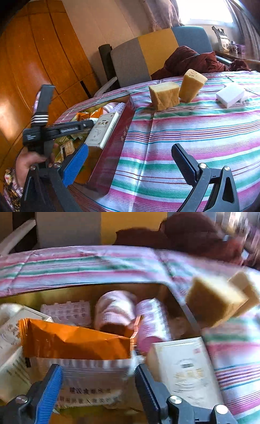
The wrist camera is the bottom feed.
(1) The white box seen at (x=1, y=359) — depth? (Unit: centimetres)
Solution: 10.6
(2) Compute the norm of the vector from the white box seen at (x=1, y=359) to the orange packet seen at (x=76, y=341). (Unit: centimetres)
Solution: 7.4
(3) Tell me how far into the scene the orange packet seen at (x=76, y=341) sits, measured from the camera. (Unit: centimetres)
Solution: 11.2
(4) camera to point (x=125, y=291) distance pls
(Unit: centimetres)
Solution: 20.7
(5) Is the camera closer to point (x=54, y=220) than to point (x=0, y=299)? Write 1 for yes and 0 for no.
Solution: 0
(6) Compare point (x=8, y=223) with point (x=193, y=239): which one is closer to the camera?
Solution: point (x=193, y=239)
